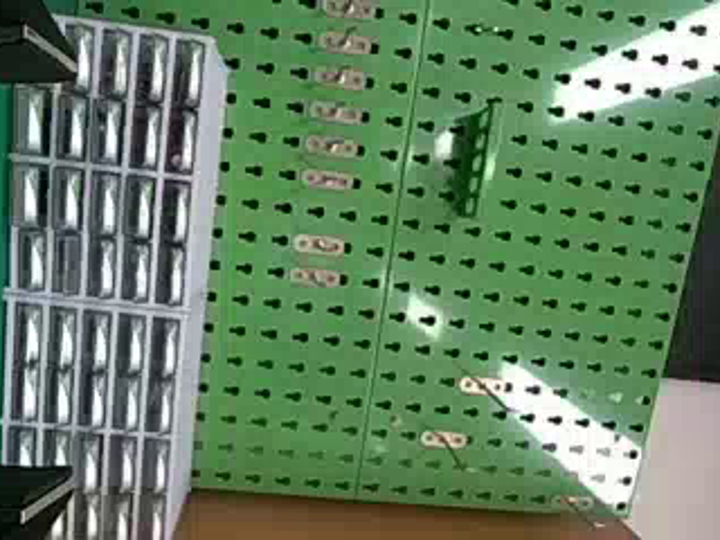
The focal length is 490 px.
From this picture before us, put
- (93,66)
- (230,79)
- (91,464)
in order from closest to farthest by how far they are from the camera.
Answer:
(93,66), (91,464), (230,79)

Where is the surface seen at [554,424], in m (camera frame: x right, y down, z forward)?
(0.298, 0.238, 0.769)

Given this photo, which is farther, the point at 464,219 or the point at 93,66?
the point at 464,219

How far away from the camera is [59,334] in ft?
1.674

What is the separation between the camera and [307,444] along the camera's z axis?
72.0 centimetres

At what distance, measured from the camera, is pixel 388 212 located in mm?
685

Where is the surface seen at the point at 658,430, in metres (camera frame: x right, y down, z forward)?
(0.586, 0.318, 0.999)

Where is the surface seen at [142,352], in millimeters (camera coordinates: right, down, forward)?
(-243, 92, 524)

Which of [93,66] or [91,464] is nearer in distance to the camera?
[93,66]

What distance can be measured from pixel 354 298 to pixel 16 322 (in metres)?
0.417

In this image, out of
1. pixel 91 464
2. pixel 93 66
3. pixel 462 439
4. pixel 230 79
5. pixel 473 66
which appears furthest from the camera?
pixel 462 439

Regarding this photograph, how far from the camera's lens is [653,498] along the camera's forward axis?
3.334 ft

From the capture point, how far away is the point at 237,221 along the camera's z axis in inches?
25.91

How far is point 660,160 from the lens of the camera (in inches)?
28.57

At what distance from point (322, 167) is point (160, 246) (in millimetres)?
249

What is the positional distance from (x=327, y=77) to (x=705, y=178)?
0.560m

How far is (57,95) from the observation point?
1.551ft

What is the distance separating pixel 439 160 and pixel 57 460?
608 mm

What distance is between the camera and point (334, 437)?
2.378 feet

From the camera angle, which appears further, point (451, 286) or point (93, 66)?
point (451, 286)

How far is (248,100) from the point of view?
63.9 cm

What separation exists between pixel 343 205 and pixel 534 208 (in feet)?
0.901

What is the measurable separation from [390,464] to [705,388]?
2.288ft
